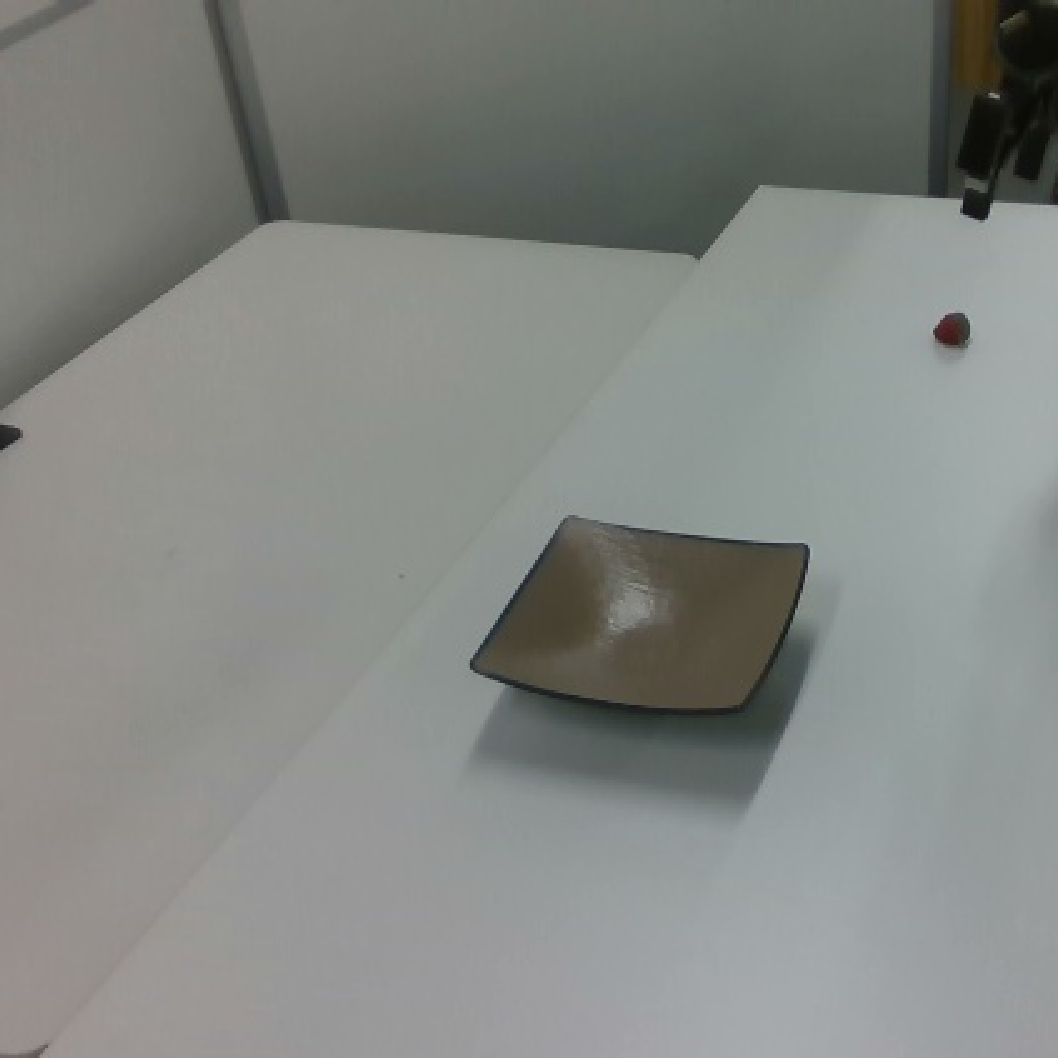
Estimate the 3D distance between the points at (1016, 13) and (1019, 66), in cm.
3.7
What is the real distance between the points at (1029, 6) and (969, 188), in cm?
13.7
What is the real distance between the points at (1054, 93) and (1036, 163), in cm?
8.5
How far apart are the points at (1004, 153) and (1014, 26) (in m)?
0.092
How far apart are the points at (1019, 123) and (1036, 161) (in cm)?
9.2
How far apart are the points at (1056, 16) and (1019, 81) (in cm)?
5.2
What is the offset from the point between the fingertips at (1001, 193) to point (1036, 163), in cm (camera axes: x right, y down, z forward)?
3.2, -2.9, 1.5
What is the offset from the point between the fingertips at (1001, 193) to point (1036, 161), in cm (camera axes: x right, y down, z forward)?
3.2, -3.0, 1.4
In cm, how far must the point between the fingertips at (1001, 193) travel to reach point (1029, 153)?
4.7
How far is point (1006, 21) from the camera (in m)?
1.122
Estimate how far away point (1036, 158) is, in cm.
124.8
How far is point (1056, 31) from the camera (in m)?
1.106
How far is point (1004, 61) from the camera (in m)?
1.136
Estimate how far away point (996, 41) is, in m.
1.138
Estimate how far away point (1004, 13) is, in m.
1.123
